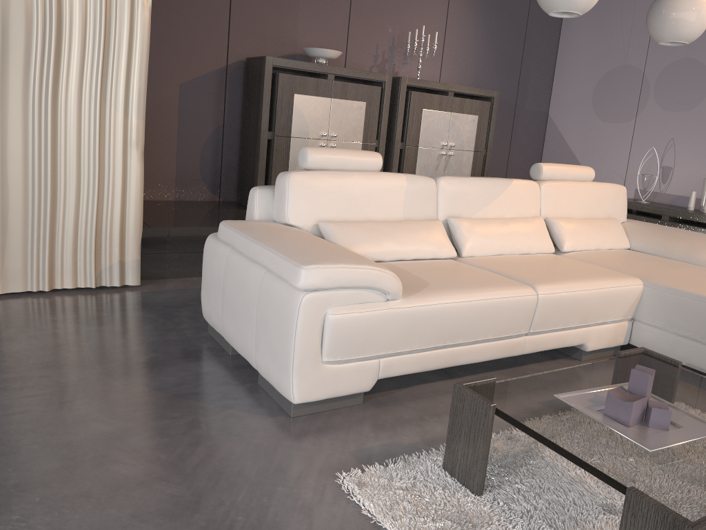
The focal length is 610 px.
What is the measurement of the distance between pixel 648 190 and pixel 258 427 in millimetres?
4634

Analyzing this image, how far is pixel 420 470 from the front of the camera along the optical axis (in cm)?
178

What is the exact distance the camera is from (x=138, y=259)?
3.26 meters

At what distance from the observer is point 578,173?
3643 mm

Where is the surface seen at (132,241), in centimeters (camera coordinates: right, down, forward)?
(-117, 3, 323)

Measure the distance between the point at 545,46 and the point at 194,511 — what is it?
5.75 metres

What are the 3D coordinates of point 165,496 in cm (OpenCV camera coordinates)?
(-48, 67, 156)

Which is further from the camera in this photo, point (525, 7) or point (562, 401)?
point (525, 7)

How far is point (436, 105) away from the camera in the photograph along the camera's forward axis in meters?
5.03

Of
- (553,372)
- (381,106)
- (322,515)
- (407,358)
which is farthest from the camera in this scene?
(381,106)

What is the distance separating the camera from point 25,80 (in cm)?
282

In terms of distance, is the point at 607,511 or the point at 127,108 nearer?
the point at 607,511

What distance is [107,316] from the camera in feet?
9.23

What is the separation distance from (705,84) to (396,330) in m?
4.24

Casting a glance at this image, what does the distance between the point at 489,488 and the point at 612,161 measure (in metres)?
4.69

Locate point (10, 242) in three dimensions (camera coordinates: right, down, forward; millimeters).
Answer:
(-1639, 37, 2924)

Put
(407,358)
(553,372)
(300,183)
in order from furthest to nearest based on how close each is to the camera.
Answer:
(300,183)
(407,358)
(553,372)

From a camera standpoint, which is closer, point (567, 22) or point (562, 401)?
point (562, 401)

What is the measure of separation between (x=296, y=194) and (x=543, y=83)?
4444 millimetres

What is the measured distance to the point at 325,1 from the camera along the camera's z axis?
15.7ft

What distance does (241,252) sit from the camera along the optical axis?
2.29 m

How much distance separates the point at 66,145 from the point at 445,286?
197cm

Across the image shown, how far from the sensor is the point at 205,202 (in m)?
4.52
